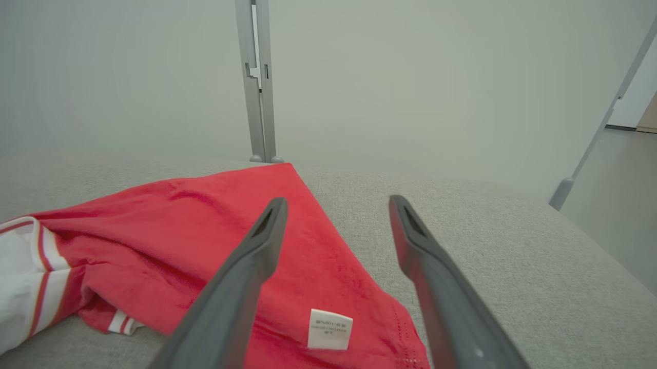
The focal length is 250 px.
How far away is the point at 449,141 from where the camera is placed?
0.74 meters

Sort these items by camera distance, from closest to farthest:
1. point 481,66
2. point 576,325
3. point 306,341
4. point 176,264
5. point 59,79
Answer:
point 306,341
point 176,264
point 576,325
point 481,66
point 59,79

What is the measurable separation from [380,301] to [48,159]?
1.987 feet

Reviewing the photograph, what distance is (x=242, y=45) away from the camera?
0.64m

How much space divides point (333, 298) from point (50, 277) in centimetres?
20.4

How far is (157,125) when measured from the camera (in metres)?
0.76

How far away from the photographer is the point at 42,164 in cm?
41.0

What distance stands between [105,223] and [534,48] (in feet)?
2.96

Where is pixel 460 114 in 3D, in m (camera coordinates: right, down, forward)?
(0.376, -0.197, 0.702)

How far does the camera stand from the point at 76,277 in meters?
0.18

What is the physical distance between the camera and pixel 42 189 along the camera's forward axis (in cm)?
33.5

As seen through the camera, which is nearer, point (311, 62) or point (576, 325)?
point (576, 325)

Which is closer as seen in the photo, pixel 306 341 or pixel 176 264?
pixel 306 341

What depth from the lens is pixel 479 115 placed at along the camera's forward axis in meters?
0.70

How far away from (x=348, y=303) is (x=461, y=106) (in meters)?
0.69

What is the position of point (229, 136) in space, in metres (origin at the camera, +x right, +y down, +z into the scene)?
(-0.295, -0.145, 0.766)

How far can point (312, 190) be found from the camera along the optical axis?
36.9 centimetres

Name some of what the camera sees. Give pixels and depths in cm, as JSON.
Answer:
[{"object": "label", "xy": [329, 328], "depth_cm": 15.4}]
